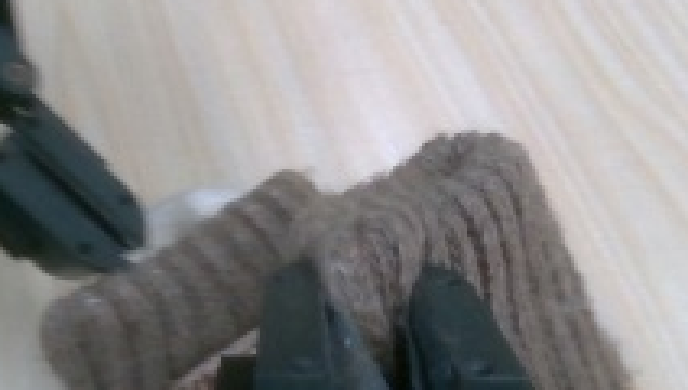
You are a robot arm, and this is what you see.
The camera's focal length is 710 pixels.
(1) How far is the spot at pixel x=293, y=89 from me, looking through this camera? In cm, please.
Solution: 26.6 centimeters.
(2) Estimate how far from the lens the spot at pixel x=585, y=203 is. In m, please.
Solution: 0.250 meters.
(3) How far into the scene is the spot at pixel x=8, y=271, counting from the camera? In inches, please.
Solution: 8.8 inches.
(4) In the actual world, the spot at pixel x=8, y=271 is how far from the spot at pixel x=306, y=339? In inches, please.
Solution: 7.0 inches.
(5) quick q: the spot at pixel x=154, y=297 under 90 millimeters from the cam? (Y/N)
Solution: N.
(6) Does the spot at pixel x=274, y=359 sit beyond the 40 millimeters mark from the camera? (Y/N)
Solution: Y.
